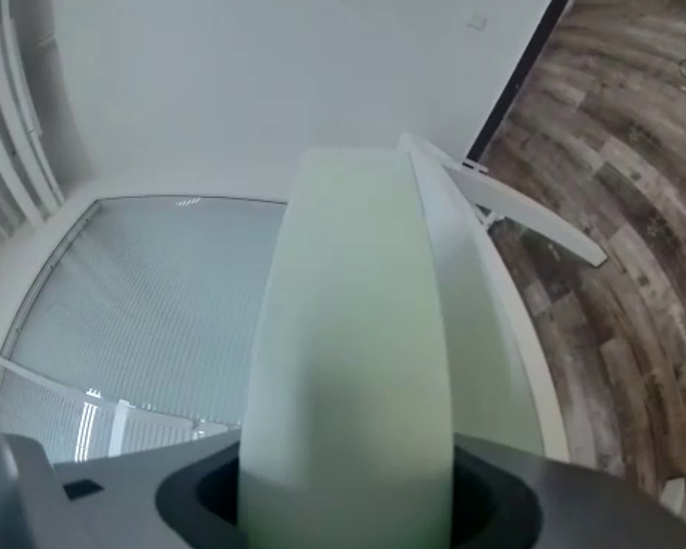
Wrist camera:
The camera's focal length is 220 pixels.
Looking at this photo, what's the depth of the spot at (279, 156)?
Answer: ~1.27m
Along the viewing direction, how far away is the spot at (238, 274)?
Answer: ~0.90m
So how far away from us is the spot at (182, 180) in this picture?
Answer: ~1.27m
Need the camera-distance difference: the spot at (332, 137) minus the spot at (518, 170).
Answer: ~0.28m
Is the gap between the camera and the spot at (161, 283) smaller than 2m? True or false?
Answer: true
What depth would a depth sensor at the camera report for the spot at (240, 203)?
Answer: ~1.20m
